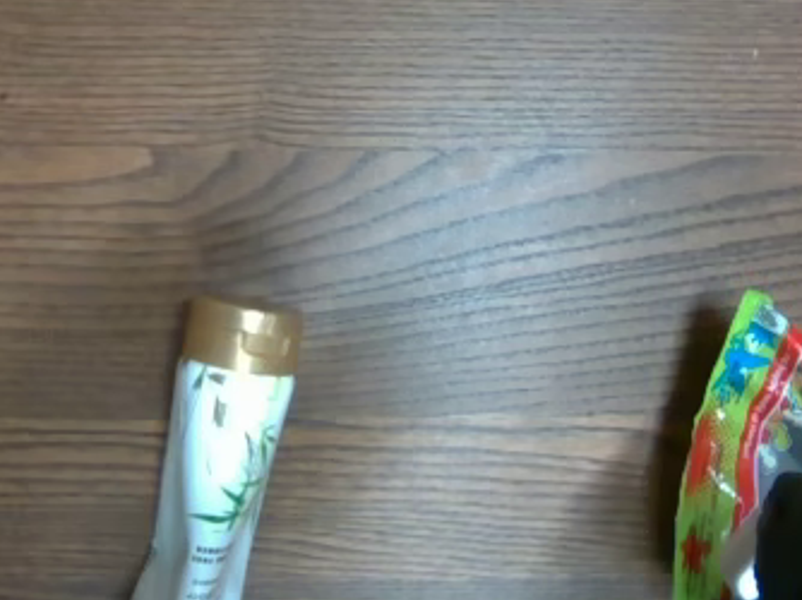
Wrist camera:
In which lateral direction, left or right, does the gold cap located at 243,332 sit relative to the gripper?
The side of the gripper that the gold cap located at 243,332 is on is the left.
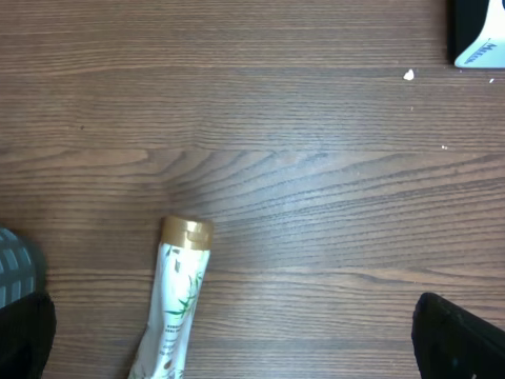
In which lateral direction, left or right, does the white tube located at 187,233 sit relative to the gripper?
The side of the gripper that the white tube located at 187,233 is on is the left.
